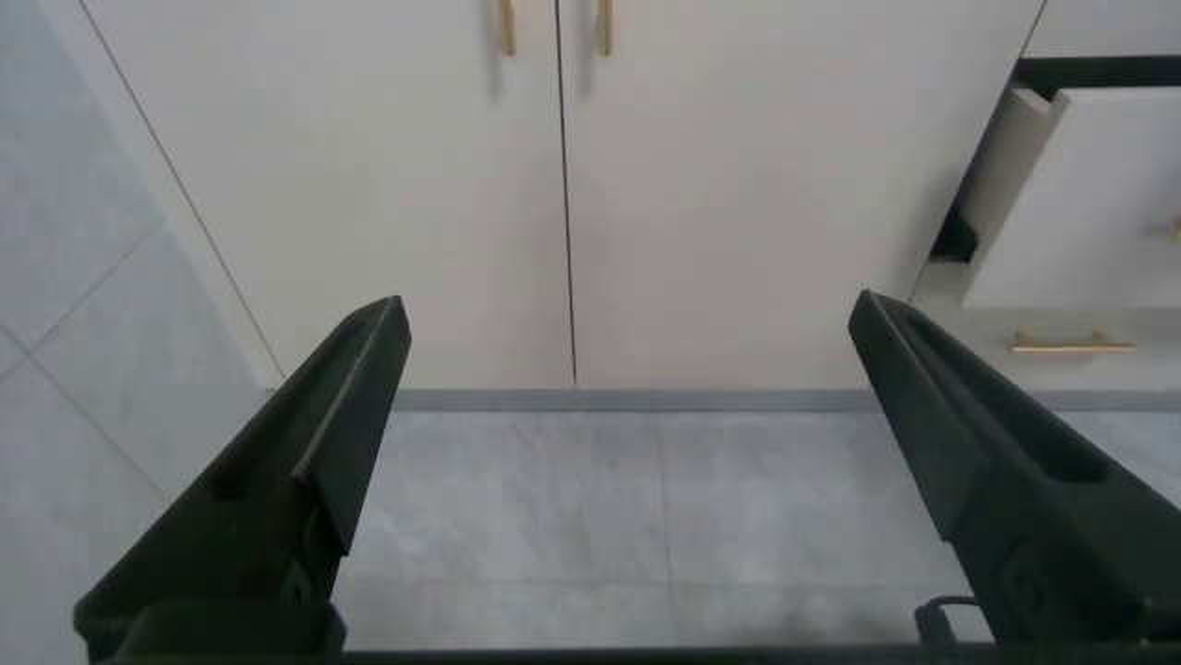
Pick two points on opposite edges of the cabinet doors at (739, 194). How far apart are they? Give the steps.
True size ≈ 36.8 cm
Edges: (569, 194), (953, 194)
Size in the image = 953 − 569 = 384 px
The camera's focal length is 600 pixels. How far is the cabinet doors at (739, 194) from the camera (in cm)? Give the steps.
Distance from the camera = focal length × true size ÷ size in the image = 600 × 36.8 ÷ 384 = 57.5 cm
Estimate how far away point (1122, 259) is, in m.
0.569
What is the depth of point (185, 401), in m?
0.616
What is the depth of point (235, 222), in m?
0.589
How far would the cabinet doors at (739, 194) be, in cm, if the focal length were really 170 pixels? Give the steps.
Distance from the camera = focal length × true size ÷ size in the image = 170 × 36.8 ÷ 384 = 16.3 cm
